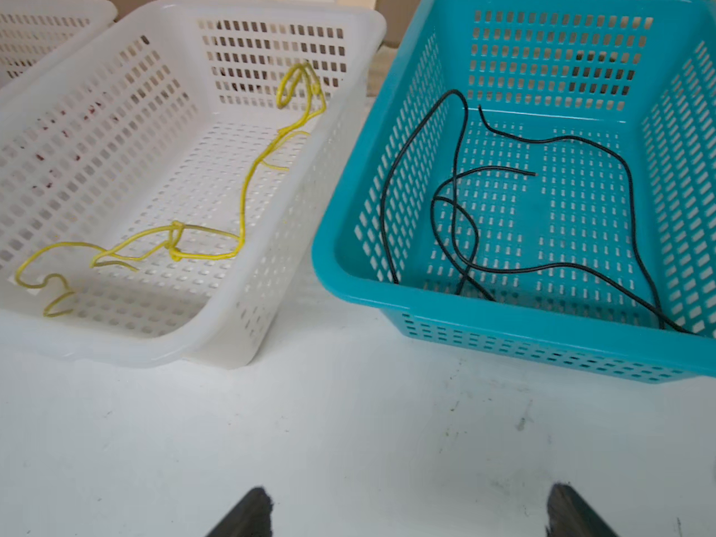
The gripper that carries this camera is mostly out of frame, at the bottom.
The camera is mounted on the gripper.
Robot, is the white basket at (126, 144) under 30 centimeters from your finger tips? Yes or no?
No.
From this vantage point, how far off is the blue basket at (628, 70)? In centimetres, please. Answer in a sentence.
That's 37.3 centimeters.
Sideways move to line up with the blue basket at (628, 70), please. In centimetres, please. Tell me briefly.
Around 22.2 centimeters to the right.
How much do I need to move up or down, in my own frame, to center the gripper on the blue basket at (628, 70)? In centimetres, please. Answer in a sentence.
Nudge it 10.6 centimeters up.
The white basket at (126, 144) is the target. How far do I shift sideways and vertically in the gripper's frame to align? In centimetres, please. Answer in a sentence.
Move the gripper 27.0 centimeters to the left and 4.5 centimeters up.
